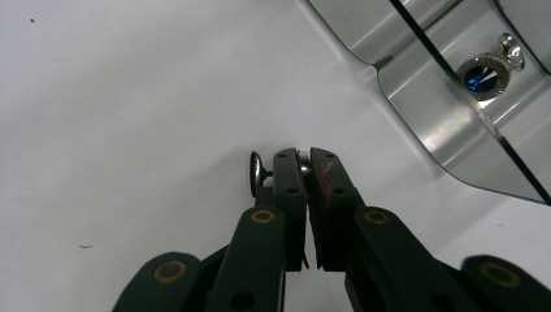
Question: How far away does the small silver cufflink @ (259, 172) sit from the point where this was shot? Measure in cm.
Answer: 11.7 centimeters

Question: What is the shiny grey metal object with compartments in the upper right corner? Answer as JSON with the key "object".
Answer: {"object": "metal tray"}

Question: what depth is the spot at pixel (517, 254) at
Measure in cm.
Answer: 12.6 centimeters

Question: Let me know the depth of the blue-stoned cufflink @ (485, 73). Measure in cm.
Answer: 10.8 centimeters

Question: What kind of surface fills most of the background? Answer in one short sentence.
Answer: The background is a plain, white surface.

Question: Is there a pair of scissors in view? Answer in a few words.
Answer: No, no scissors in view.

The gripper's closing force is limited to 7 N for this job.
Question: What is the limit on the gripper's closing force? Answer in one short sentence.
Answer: The closing force is limited to 7 N.

